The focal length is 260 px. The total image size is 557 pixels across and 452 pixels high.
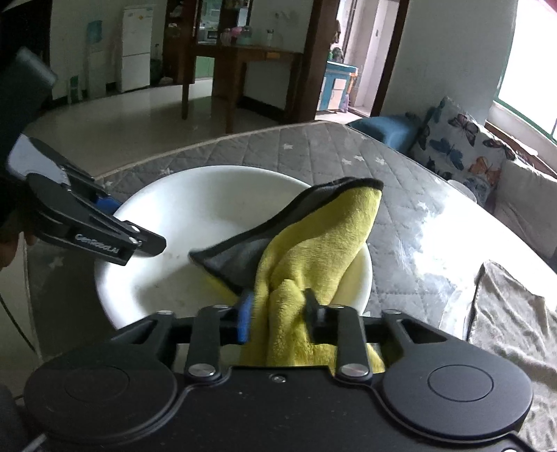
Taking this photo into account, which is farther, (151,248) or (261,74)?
(261,74)

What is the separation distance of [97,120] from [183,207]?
298.0 centimetres

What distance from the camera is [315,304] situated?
0.11m

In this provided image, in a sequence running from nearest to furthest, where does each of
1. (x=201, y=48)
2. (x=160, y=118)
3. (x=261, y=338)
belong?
(x=261, y=338) → (x=201, y=48) → (x=160, y=118)

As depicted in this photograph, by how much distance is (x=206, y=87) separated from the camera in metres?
3.32

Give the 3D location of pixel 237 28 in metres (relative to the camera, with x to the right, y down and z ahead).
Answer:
(-0.416, -2.063, 2.032)

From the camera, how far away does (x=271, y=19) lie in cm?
194.0

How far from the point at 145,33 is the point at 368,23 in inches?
132.35

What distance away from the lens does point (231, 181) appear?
279 millimetres

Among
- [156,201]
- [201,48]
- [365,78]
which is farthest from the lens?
[365,78]

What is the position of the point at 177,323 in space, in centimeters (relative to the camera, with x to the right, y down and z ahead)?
(-3.6, 3.3, 8.5)

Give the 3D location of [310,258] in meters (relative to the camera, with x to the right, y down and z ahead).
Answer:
(0.019, 0.016, 0.151)

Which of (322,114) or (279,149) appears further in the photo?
(322,114)

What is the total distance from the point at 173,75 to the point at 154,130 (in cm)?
208.6

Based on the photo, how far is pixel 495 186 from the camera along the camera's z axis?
3.795 ft

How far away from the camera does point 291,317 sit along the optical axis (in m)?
0.11

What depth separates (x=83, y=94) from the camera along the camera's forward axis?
274.9 centimetres

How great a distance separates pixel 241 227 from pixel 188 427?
235 millimetres

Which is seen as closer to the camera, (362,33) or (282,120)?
(282,120)

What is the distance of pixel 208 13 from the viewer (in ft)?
9.74

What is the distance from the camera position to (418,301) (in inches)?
9.14

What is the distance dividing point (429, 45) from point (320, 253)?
2.00 m

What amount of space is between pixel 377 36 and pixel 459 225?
4.27 m
